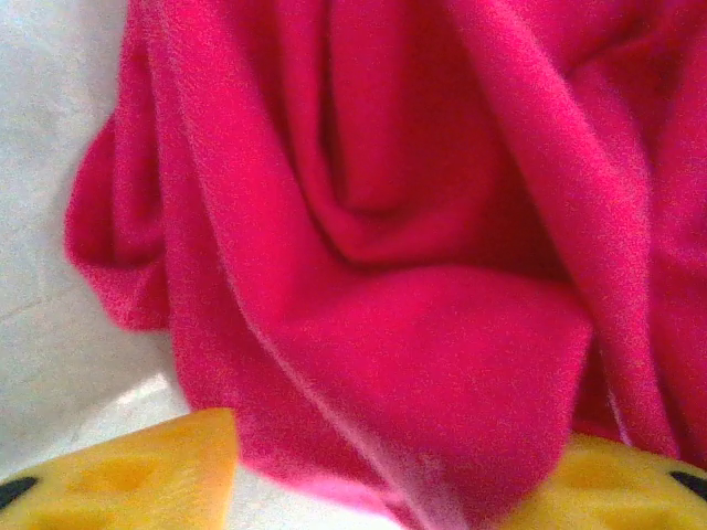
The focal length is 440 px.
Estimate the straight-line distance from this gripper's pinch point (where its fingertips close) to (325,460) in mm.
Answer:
9

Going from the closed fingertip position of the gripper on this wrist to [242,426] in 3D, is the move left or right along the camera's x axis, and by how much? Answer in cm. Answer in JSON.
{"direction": "left", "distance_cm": 2.3}

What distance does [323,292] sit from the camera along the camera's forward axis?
80mm

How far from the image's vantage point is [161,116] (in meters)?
0.07

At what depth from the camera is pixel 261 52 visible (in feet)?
0.24

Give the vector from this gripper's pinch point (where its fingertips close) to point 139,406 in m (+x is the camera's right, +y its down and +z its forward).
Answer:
(-0.049, -0.002, 0.007)

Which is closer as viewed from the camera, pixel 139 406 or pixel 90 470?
pixel 90 470

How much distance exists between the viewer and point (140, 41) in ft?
0.25

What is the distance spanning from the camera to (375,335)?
0.245 ft

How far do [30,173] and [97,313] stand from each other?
0.097ft

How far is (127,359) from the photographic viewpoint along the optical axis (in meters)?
0.10

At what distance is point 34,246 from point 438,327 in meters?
0.07

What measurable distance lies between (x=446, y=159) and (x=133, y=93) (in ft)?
0.19

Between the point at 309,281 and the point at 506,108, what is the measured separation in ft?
0.15

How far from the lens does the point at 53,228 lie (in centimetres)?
8.0

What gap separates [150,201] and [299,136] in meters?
0.03

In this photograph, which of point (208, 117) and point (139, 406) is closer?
point (208, 117)

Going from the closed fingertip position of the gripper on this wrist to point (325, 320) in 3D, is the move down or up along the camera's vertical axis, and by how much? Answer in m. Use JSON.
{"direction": "up", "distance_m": 0.026}

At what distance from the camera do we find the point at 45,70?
0.242 ft

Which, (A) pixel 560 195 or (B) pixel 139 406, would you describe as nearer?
(A) pixel 560 195

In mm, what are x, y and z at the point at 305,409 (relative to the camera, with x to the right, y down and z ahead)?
(-9, 30, 90)

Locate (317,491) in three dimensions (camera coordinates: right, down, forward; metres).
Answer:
(-0.007, 0.055, 0.105)

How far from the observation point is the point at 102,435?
0.316 ft

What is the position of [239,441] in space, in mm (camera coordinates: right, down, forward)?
(-23, 37, 91)
